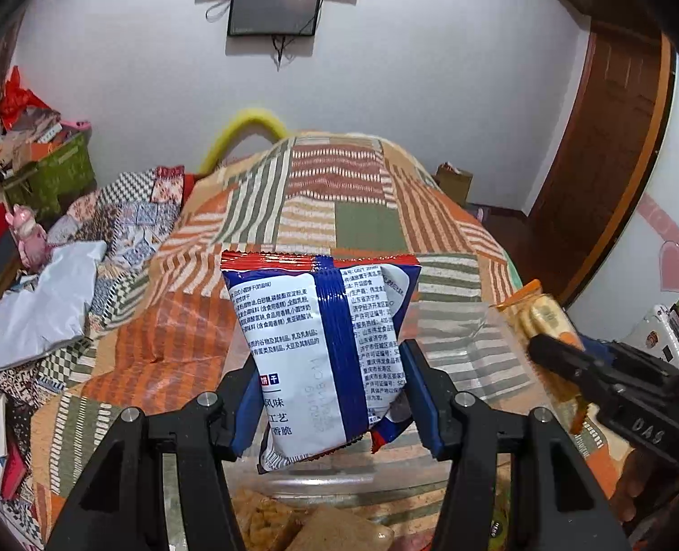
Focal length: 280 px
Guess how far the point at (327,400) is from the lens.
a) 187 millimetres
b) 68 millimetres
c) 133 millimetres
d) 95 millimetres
d
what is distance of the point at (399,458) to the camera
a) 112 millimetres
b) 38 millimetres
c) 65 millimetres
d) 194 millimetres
d
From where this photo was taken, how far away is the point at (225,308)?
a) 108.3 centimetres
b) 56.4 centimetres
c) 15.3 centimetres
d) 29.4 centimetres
d
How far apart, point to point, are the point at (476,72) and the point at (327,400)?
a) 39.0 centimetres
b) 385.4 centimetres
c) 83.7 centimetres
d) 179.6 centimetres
d
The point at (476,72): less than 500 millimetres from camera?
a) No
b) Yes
a
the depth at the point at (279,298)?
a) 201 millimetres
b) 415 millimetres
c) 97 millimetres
c
